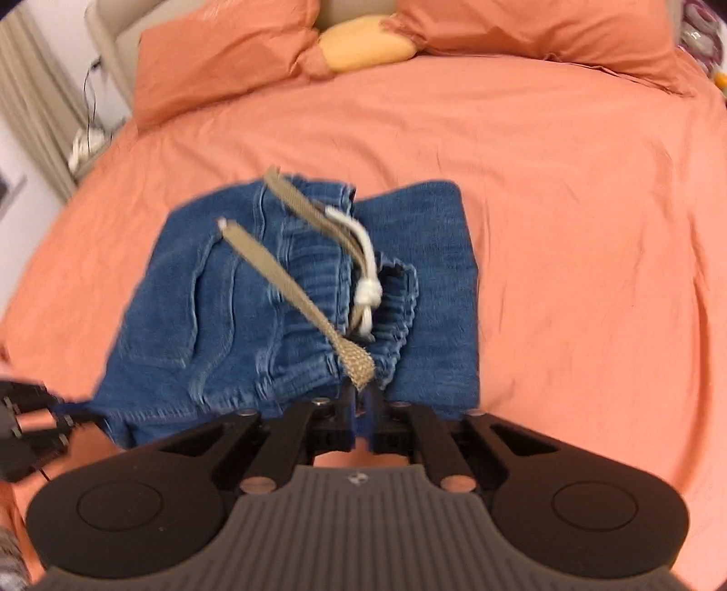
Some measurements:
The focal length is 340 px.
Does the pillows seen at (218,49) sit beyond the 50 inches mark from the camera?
No
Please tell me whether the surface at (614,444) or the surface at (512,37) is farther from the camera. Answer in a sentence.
Comparing how far the surface at (614,444) and the surface at (512,37) are from the camera, the farther is the surface at (512,37).
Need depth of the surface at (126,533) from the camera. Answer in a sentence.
Seen from the camera, the surface at (126,533) lies at a depth of 1.4 inches.
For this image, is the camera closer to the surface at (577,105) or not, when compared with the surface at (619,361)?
No
